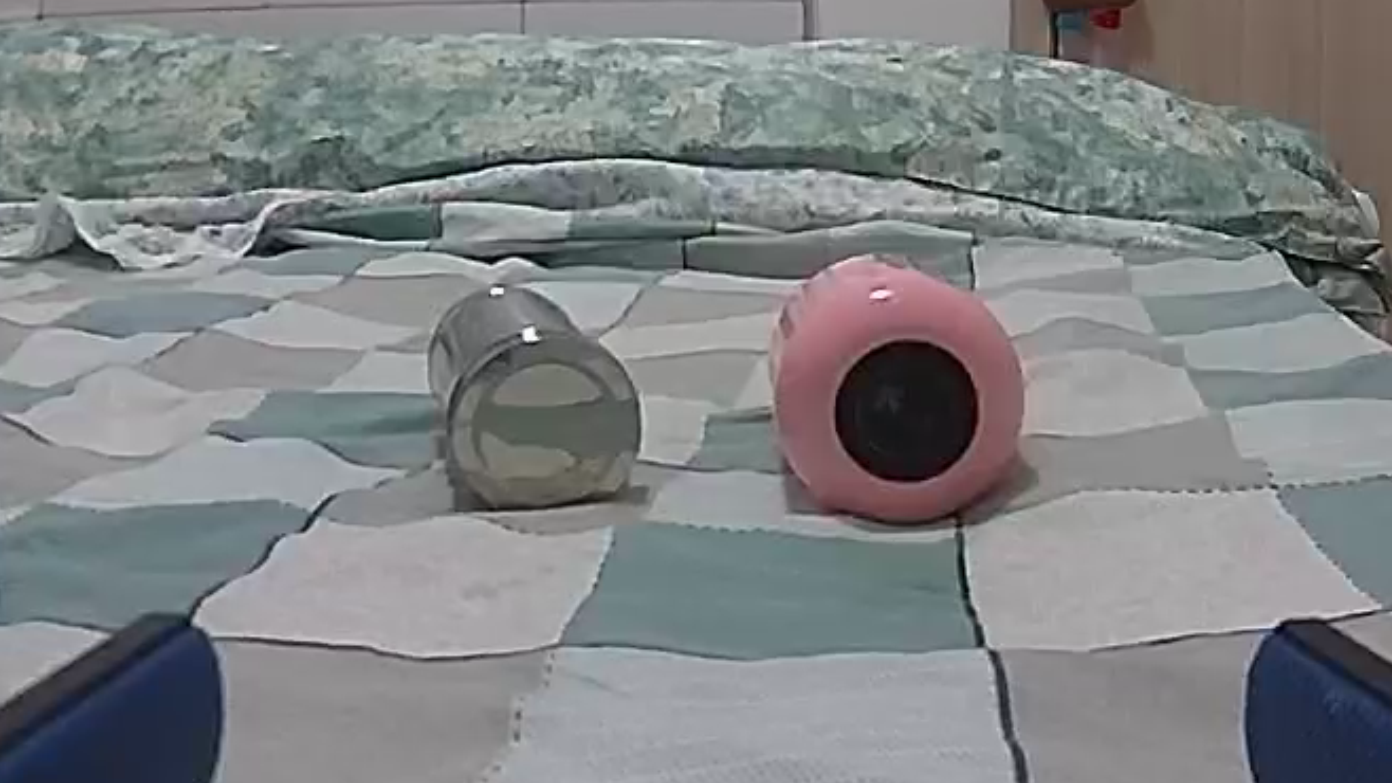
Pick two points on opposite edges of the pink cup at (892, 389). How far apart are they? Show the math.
True size ≈ 7.6 cm
Edge pixels: (773, 389), (1022, 389)
Apparent size = 1022 - 773 = 249 px
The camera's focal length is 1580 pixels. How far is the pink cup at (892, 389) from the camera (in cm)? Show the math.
Distance from the camera = focal length · true size / apparent size = 1580 · 7.6 / 249 = 48.2 cm
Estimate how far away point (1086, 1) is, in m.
2.165
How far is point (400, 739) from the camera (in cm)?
29.5
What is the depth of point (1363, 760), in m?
0.107
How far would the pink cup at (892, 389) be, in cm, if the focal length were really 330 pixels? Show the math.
Distance from the camera = focal length · true size / apparent size = 330 · 7.6 / 249 = 10.1 cm
